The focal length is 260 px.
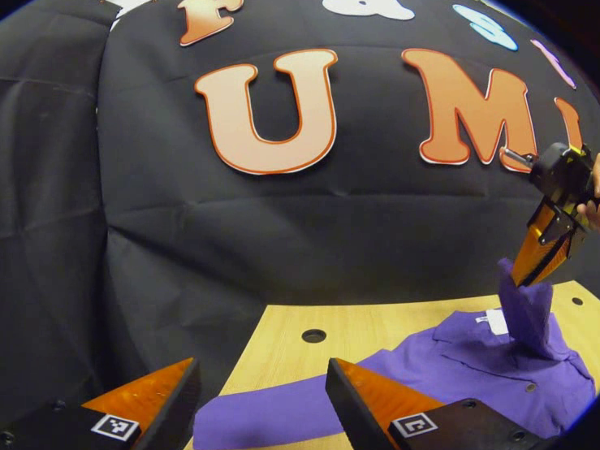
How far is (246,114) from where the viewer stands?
1.791ft

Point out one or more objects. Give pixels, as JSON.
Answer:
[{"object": "raised sleeve", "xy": [524, 311]}]

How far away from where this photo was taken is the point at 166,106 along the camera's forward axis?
548mm

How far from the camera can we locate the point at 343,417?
9.4 cm

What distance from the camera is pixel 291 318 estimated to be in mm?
678

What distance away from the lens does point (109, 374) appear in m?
0.442

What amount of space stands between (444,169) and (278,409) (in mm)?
638

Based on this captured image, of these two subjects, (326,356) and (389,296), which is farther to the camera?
(389,296)

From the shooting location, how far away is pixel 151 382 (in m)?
0.089

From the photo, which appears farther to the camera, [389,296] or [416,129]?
[389,296]

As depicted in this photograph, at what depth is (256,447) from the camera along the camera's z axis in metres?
0.236

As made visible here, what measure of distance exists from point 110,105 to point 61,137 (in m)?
0.182

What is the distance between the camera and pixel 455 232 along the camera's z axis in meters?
0.578

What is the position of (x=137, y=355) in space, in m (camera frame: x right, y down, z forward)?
(-0.495, 0.457, 0.593)

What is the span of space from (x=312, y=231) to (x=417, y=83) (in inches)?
19.29

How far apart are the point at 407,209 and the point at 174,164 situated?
22.87 inches

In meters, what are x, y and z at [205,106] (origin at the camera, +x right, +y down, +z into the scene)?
(-0.219, -0.344, 0.554)

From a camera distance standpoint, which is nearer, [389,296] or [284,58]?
[284,58]
